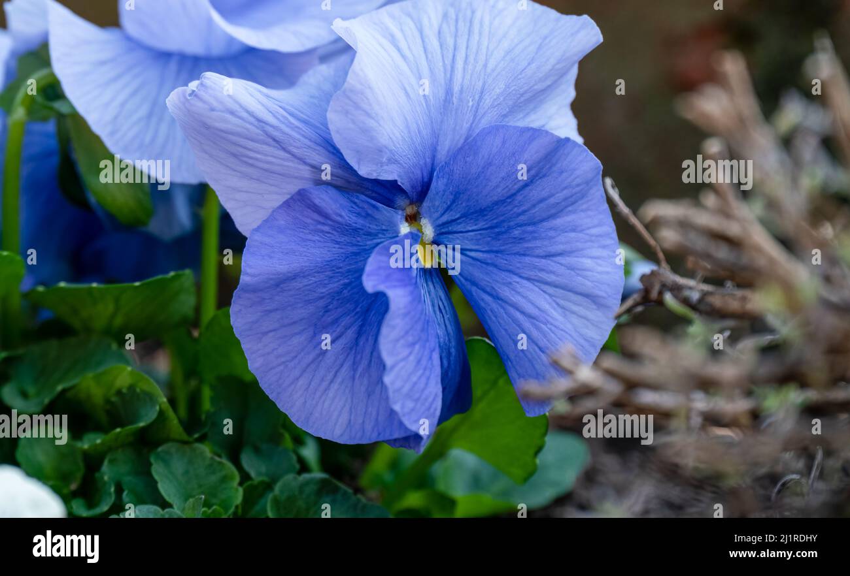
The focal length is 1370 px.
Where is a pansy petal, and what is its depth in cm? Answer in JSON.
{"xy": [530, 245], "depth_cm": 19.4}
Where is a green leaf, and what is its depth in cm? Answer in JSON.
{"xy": [483, 428], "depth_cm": 23.4}
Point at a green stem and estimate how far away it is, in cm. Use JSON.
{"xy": [209, 273], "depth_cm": 24.7}
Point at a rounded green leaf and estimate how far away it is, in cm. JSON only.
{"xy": [122, 305], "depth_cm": 23.4}
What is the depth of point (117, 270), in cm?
26.5
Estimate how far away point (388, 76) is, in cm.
19.0
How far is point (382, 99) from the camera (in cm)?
18.8
